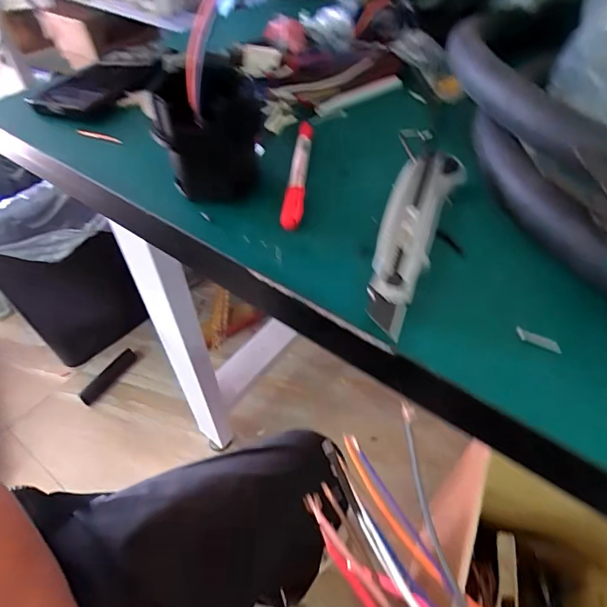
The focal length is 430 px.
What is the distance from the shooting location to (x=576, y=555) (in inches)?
28.68

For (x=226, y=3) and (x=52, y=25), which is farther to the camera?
(x=52, y=25)

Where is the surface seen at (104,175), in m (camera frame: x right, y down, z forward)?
(-0.158, -0.101, 0.343)

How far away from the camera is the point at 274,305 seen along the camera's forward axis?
0.290 meters

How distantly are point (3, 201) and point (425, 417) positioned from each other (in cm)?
96.8

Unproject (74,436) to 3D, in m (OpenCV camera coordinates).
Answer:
(-0.570, 0.331, 1.079)

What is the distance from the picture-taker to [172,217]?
30.8 centimetres

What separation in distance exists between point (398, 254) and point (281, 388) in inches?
37.29

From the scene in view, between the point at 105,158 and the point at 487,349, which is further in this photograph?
the point at 105,158

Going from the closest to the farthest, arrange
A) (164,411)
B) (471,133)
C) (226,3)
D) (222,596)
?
(471,133) < (222,596) < (226,3) < (164,411)

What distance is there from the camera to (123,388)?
1.142m

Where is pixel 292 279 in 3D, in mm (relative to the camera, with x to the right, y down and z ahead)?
(-7, -15, 273)

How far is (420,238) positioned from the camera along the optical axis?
0.270m

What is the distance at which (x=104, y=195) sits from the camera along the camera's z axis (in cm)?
35.0

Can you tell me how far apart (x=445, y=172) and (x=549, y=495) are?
2.088 feet

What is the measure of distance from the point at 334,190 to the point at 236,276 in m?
0.114

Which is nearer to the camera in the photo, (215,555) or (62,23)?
(215,555)

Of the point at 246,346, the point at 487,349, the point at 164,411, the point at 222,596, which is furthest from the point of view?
the point at 164,411

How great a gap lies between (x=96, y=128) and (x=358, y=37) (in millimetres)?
295

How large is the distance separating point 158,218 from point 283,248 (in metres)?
0.097

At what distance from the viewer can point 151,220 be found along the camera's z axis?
32.1 cm

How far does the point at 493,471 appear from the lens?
2.467 feet

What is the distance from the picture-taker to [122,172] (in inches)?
13.60
